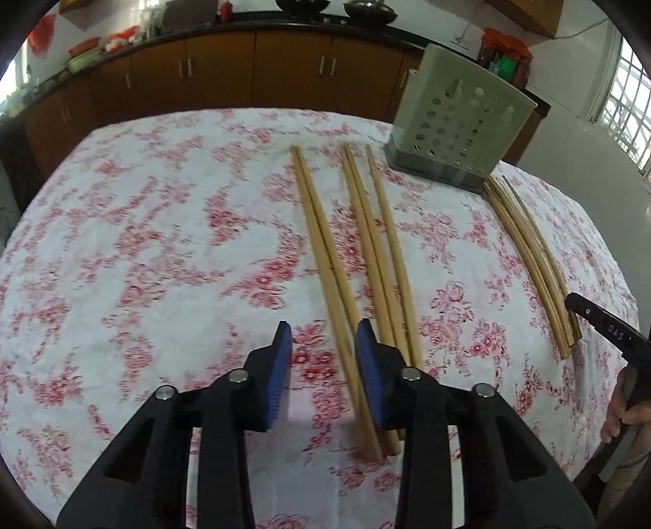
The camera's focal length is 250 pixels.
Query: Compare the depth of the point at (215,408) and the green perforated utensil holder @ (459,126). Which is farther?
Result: green perforated utensil holder @ (459,126)
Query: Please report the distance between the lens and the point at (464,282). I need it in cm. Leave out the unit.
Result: 17.4
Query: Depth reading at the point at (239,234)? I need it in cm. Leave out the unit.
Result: 16.6
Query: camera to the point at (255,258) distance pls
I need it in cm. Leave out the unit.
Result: 15.7
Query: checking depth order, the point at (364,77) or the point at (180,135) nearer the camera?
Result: point at (180,135)
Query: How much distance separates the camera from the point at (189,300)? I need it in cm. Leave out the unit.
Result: 13.3
